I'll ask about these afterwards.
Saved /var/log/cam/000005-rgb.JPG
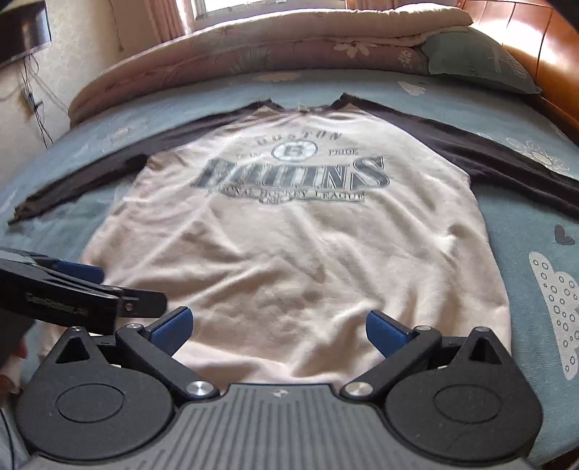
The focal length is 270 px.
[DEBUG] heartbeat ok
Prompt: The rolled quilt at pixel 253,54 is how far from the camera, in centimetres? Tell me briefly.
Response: Close to 76.4 cm.

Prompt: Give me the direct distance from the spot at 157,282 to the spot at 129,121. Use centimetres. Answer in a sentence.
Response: I'd say 70.0 cm.

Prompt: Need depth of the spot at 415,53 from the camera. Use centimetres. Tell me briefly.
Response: Approximately 64.3 cm.

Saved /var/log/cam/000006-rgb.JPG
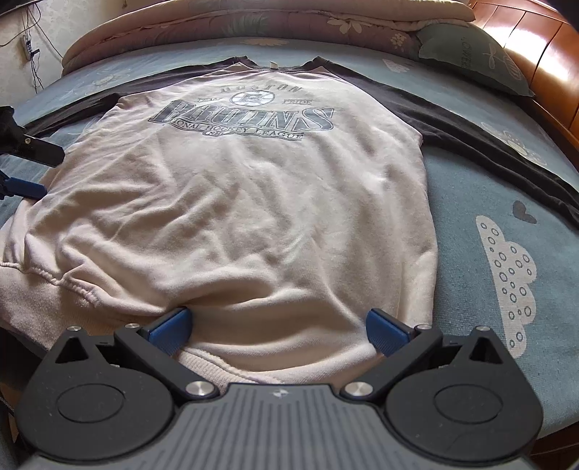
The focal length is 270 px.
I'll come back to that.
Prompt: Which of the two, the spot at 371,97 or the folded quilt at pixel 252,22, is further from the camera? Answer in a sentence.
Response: The folded quilt at pixel 252,22 lies farther out.

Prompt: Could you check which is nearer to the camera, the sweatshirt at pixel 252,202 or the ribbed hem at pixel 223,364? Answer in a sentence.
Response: The ribbed hem is nearer.

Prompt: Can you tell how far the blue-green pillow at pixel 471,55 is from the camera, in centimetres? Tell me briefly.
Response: Maybe 50.5 cm.

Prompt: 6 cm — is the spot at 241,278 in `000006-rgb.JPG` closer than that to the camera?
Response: no

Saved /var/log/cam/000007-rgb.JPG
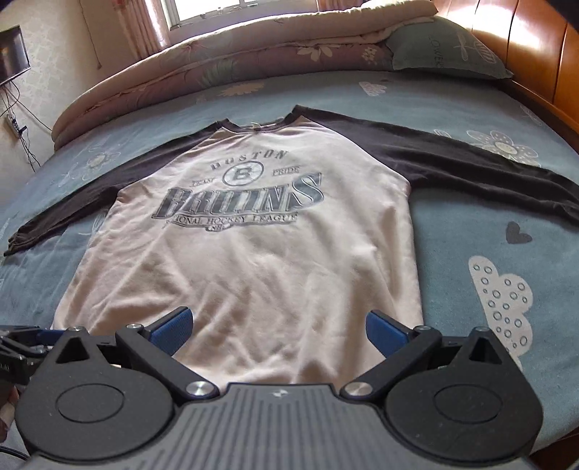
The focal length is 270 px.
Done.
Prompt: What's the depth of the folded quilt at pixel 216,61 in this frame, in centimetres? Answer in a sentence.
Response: It's 78.8 cm away.

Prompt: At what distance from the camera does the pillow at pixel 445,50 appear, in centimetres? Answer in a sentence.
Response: Its depth is about 54.0 cm.

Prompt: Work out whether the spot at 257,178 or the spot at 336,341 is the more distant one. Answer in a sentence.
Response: The spot at 257,178 is the farther one.

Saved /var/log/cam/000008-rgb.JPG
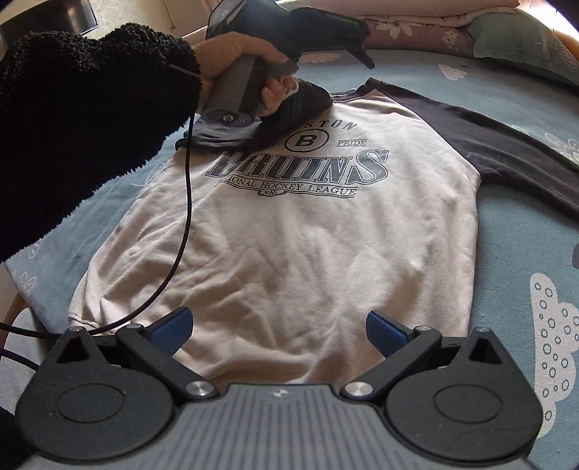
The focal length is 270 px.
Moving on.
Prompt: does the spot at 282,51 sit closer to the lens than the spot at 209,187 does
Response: yes

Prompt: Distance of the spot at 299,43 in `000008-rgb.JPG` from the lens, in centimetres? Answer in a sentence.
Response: I'd say 21.3 cm.

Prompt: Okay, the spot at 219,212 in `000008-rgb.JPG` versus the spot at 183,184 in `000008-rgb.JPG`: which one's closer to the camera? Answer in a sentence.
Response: The spot at 219,212 in `000008-rgb.JPG` sits closer.

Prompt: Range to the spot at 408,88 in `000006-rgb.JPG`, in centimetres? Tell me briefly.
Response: About 41.3 cm.

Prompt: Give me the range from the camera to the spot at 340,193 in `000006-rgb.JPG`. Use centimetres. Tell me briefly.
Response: Around 20.2 cm.

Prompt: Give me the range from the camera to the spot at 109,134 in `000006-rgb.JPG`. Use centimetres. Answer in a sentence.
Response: The spot at 109,134 in `000006-rgb.JPG` sits about 28.1 cm away.

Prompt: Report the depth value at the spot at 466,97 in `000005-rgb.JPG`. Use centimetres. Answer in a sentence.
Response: It's 47.1 cm away.

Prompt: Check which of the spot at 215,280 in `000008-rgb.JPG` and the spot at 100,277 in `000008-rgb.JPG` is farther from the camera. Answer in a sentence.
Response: It's the spot at 100,277 in `000008-rgb.JPG`.

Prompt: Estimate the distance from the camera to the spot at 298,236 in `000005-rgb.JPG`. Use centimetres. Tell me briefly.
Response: Roughly 22.9 cm from the viewpoint.

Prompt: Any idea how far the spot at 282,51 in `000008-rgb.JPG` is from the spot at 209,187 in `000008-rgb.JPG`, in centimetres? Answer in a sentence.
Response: My estimate is 18.8 cm.

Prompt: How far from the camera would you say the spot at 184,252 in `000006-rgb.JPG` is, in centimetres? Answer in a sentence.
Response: The camera is 17.0 cm from the spot at 184,252 in `000006-rgb.JPG`.

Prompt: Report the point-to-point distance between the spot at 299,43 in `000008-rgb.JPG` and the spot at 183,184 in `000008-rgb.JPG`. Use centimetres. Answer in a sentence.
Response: I'd say 23.9 cm.

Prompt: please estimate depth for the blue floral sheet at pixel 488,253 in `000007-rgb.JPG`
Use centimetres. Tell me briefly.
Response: Estimated at 21.9 cm.

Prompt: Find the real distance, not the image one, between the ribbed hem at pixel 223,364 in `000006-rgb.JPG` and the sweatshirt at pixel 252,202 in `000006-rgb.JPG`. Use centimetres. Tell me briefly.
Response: Around 11.8 cm.

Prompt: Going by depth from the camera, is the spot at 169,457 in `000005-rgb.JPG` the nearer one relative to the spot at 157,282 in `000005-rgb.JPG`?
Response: yes

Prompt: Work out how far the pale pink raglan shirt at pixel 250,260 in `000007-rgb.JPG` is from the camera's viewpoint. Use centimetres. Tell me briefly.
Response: 26.3 cm.

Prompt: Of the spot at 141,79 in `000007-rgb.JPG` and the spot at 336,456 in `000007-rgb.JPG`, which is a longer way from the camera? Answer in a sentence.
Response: The spot at 141,79 in `000007-rgb.JPG` lies farther out.

